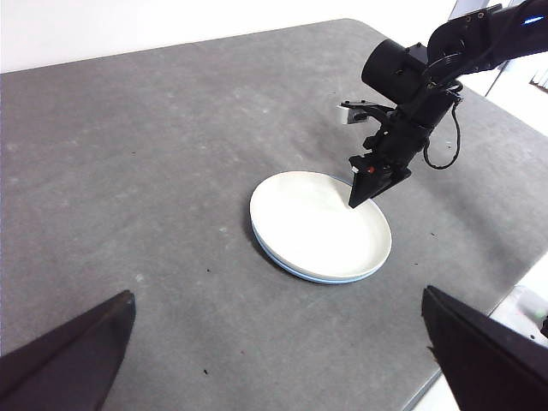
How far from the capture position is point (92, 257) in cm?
46.5

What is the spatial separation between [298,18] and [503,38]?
2.457 ft

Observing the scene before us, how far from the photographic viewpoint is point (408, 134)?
0.487m

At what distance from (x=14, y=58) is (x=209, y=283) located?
54.9 cm

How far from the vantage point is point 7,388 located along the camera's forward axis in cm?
7.3

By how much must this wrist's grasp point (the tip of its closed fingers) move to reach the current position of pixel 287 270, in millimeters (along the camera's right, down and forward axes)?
(8, 52, 370)

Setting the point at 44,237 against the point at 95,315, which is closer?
the point at 95,315

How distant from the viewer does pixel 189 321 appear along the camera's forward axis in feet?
1.424

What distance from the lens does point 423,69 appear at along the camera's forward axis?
1.487ft

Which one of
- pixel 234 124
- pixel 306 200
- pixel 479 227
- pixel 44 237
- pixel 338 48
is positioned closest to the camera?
pixel 44 237

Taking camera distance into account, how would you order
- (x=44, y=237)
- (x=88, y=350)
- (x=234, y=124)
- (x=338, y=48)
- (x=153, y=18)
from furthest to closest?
(x=338, y=48)
(x=153, y=18)
(x=234, y=124)
(x=44, y=237)
(x=88, y=350)

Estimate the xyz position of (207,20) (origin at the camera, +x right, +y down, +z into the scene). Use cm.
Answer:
(-16.2, -41.2, 87.0)

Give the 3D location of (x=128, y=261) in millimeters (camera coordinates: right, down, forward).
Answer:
(-184, 67, 470)

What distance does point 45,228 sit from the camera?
0.480 m

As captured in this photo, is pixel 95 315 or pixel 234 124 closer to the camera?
pixel 95 315

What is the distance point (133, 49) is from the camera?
31.56 inches

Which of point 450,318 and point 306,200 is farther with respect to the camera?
point 306,200

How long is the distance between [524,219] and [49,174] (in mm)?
749

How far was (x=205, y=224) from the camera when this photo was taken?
1.744ft

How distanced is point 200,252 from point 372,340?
237 mm

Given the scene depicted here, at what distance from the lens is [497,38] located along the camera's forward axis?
38.1 cm

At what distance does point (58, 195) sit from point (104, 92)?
0.252 meters

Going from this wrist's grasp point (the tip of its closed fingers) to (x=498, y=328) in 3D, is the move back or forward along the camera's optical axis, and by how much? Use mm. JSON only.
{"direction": "back", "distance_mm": 30}

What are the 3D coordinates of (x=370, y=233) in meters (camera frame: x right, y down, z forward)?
(0.129, 0.039, 0.557)

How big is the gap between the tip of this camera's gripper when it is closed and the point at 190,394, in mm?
317

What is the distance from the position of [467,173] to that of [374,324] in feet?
1.310

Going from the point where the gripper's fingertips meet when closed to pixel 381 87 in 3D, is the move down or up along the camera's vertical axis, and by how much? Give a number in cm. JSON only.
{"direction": "up", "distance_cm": 17.6}
